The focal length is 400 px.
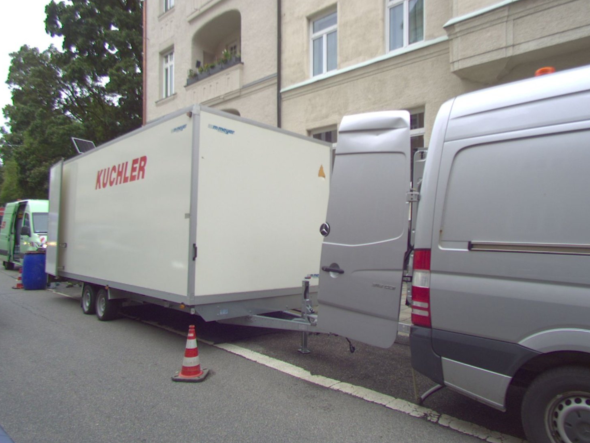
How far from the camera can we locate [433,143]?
10.3ft

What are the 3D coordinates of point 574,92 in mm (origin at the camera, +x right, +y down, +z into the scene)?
(1767, -792, 2519)

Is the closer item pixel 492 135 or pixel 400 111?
pixel 492 135

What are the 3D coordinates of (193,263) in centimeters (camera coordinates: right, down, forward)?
(-116, 46, 459)

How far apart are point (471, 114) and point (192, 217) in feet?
9.97

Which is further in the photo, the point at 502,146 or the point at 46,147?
the point at 46,147

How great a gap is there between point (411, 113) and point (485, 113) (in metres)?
0.56

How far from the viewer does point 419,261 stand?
3.06 metres

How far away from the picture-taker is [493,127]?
9.30 ft

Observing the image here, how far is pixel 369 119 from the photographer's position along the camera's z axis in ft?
11.6

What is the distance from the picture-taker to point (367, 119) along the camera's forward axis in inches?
139

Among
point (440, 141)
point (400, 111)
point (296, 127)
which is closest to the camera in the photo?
point (440, 141)

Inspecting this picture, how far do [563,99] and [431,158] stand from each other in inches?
36.6

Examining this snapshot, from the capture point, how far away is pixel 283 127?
5.59m

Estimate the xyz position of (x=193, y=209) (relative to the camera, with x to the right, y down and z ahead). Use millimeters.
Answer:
(-1165, -136, 4636)

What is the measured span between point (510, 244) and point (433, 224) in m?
0.55

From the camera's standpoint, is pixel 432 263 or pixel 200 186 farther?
pixel 200 186

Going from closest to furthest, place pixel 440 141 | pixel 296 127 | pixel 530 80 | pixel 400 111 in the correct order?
pixel 530 80
pixel 440 141
pixel 400 111
pixel 296 127

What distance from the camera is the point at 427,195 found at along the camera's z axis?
10.1 ft

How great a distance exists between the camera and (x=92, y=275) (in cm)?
683

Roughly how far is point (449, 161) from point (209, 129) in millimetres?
2905

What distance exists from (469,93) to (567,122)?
0.72m

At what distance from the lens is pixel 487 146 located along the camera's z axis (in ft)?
9.40
